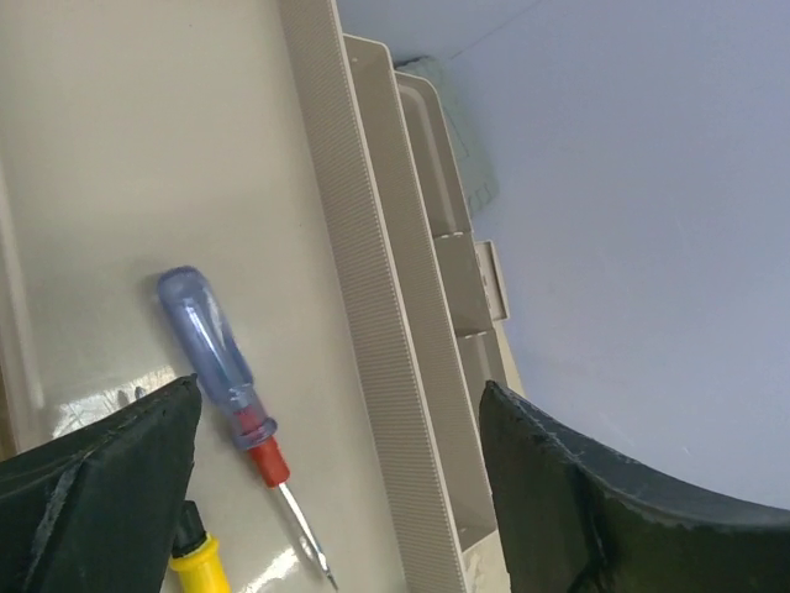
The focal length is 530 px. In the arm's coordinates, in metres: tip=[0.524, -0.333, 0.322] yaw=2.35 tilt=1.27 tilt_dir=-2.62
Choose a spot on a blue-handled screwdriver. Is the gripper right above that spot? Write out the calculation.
Blue-handled screwdriver: pixel (207, 346)
Going straight down, the gripper lands at: (189, 419)
Offset right in the picture: about -0.002 m
Offset up in the picture: about 0.028 m
Picture right, in the arm's axes = (cos(yaw), sin(yaw)) = (cos(2.35), sin(2.35)) = (-0.703, 0.711)
Picture up, in the arm's axes = (-sin(yaw), cos(yaw)) = (-0.711, -0.703)
Move = offset right * picture right + offset up * picture up = -0.002 * (-0.703, 0.711) + 0.028 * (-0.711, -0.703) = (-0.019, -0.021) m
Goal = tip + move = (0.524, -0.333) + (-0.019, -0.021) = (0.505, -0.354) m
Length of the move = sqrt((-0.019)^2 + (-0.021)^2) = 0.028 m
Lined up (within 0.02 m)? 0.028 >= 0.02, so no
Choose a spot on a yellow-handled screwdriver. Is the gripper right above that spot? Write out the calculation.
Yellow-handled screwdriver: pixel (196, 561)
Going straight down, the gripper lands at: (189, 419)
Offset right in the picture: about 0.005 m
Offset up in the picture: about -0.053 m
Picture right, in the arm's axes = (cos(yaw), sin(yaw)) = (cos(2.35), sin(2.35)) = (-0.703, 0.711)
Picture up, in the arm's axes = (-sin(yaw), cos(yaw)) = (-0.711, -0.703)
Move = offset right * picture right + offset up * picture up = 0.005 * (-0.703, 0.711) + (-0.053) * (-0.711, -0.703) = (0.034, 0.041) m
Goal = tip + move = (0.524, -0.333) + (0.034, 0.041) = (0.558, -0.292) m
Length of the move = sqrt(0.034^2 + 0.041^2) = 0.053 m
Lined up (within 0.02 m)? 0.053 >= 0.02, so no
